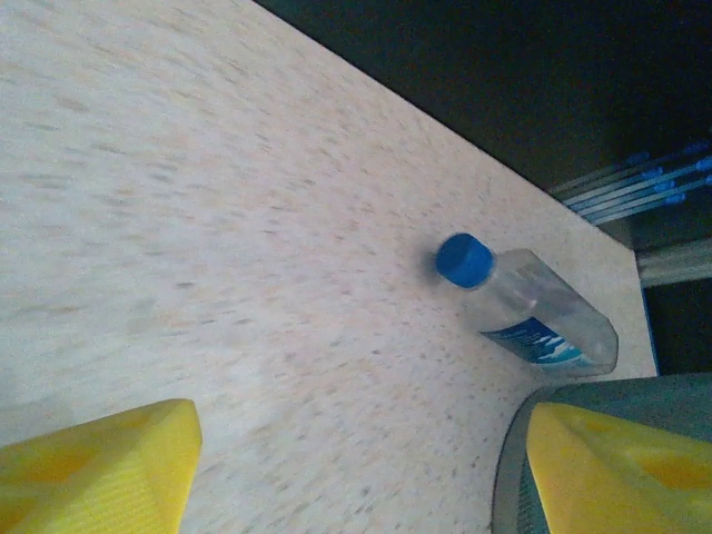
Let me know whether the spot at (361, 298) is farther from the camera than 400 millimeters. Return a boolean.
false
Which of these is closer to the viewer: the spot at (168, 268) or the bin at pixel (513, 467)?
the spot at (168, 268)
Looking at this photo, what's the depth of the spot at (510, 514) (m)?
0.266 meters
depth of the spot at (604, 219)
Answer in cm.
50.2 centimeters
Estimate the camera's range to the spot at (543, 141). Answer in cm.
36.3 centimeters
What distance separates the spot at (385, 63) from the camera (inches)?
11.1 inches
